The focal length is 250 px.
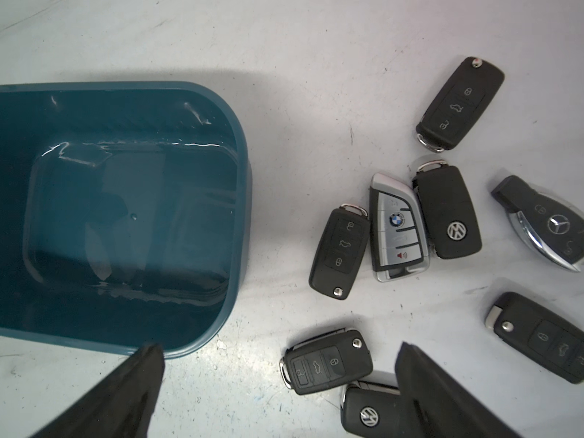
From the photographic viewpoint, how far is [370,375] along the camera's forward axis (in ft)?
0.644

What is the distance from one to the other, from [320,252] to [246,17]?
0.214 meters

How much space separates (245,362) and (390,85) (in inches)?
9.82

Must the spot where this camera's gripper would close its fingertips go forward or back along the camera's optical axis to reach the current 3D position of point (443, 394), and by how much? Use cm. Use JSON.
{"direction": "back", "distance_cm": 2.1}

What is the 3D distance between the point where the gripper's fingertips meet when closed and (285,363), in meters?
0.109

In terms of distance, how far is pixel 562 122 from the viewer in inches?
7.73

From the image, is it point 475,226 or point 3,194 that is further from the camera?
point 3,194

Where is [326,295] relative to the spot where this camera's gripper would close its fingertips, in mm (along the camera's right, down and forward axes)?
(30, 4, 95)

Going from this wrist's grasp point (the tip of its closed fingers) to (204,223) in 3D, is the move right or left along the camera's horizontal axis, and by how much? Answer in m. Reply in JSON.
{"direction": "left", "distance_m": 0.073}

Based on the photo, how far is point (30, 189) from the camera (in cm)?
22.3

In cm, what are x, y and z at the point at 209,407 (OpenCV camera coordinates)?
(-7.0, 14.9, 20.5)

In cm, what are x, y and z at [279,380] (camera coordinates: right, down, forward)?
(-1.0, 12.4, 20.2)

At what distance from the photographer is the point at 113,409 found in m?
0.066

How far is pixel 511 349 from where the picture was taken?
189mm

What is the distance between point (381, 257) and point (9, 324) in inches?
11.44

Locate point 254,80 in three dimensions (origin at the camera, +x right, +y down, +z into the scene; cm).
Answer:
(-3.5, -11.8, 22.2)

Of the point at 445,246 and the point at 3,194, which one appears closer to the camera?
the point at 445,246

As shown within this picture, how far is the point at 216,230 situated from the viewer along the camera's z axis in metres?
0.210

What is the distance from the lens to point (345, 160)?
209 mm

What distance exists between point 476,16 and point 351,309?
0.807 ft

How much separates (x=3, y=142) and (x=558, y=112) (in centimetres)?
44.5

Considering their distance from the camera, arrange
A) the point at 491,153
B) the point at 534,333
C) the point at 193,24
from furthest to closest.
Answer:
the point at 193,24, the point at 491,153, the point at 534,333

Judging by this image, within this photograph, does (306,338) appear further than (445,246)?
Yes

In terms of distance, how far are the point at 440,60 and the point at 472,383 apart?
23.8 cm

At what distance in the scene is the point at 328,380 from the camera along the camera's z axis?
18.3 centimetres

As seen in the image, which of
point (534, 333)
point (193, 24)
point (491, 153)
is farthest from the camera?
point (193, 24)

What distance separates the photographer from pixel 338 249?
0.188 m
